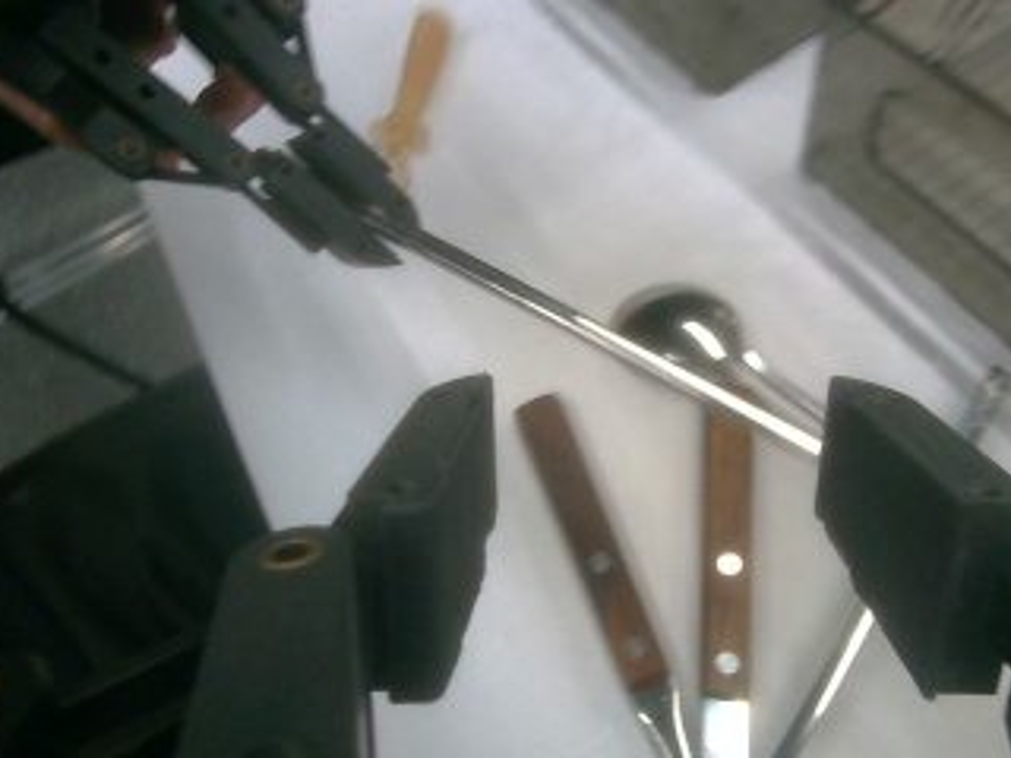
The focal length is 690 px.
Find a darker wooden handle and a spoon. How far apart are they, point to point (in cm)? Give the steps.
Darker wooden handle: pixel (544, 421), depth ≈ 23.1 cm
Spoon: pixel (674, 320), depth ≈ 24.5 cm
Offset across the image ≈ 5.7 cm
Depth offset = 24.5 - 23.1 = 1.4 cm
Straight-line distance = √(offset across the image² + depth offset²) = √(5.7² + 1.4²) = 5.9 cm
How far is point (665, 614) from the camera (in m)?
0.209
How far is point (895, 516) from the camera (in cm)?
8.0
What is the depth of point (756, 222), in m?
0.272
